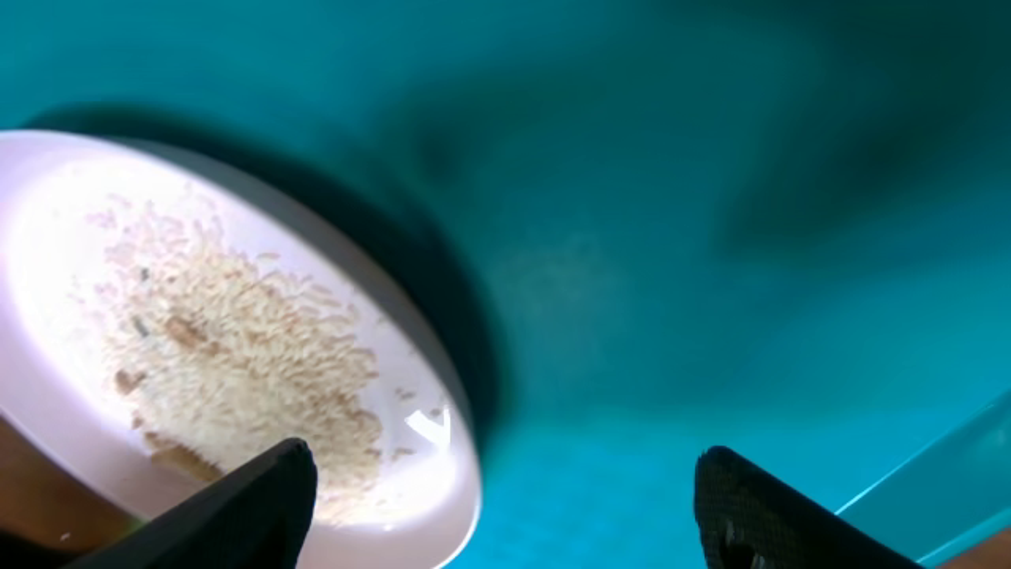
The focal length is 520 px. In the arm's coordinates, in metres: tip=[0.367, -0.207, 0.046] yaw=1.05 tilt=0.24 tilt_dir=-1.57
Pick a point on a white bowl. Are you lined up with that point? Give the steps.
White bowl: at (65, 171)
Going straight down, the gripper lands at: (543, 316)
Error right in the image: about -0.119 m
Error up in the image: about 0.034 m
Image right, in the arm's axes = (cos(yaw), sin(yaw)) = (cos(1.05), sin(1.05)) = (0.498, 0.867)
Image up, in the arm's axes = (-sin(yaw), cos(yaw)) = (-0.867, 0.498)
Move = error right * image right + error up * image up = -0.119 * (0.498, 0.867) + 0.034 * (-0.867, 0.498) = (-0.089, -0.086) m
Target = tip + move = (0.367, -0.207) + (-0.089, -0.086) = (0.278, -0.293) m
Distance to move = sqrt((-0.089)^2 + (-0.086)^2) = 0.124 m
Lined up (within 0.02 m)? 0.124 >= 0.02, so no
